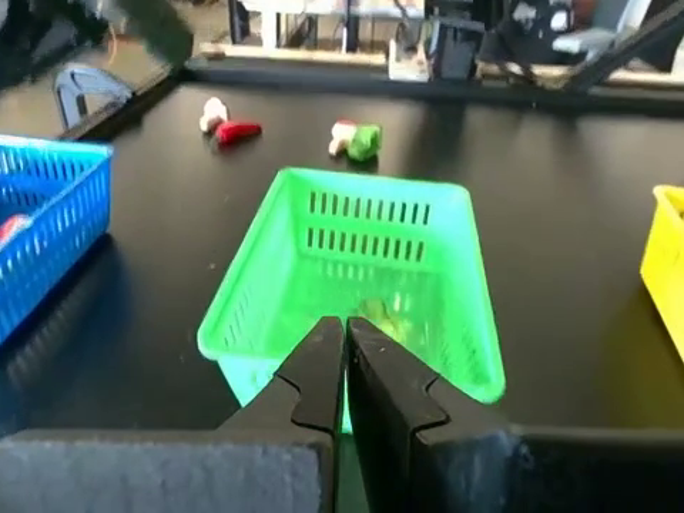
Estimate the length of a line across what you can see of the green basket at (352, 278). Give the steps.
Actual size ≈ 11.5 cm
Edge pixels: (219, 287), (486, 284)
Size in the image = sqrt((486 - 219)^2 + (287 - 284)^2) = 267 px
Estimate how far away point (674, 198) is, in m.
0.270
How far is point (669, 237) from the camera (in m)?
0.252
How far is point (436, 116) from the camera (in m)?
0.520
